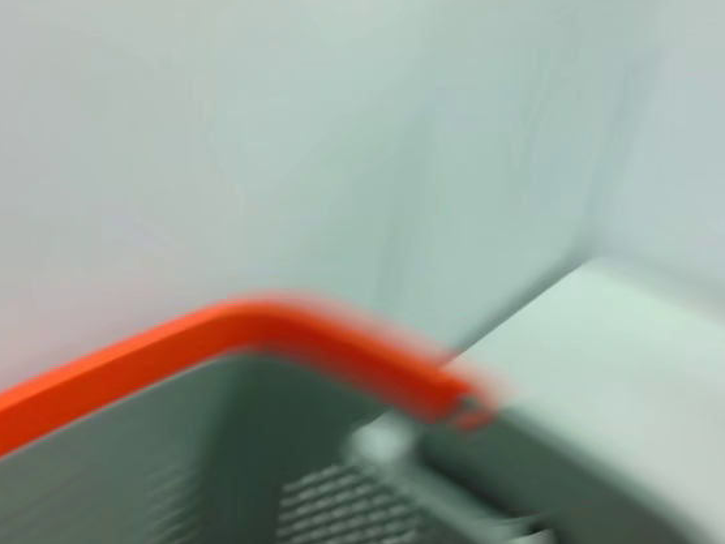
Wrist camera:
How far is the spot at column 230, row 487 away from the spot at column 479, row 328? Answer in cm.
34.7 cm.
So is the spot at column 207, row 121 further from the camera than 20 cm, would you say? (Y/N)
Y.
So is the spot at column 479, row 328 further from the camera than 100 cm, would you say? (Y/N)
N.
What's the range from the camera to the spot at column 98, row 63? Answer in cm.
30.2 cm.
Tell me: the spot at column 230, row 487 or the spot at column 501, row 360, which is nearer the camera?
The spot at column 230, row 487.
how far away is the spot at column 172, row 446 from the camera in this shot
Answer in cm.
37.2 cm.
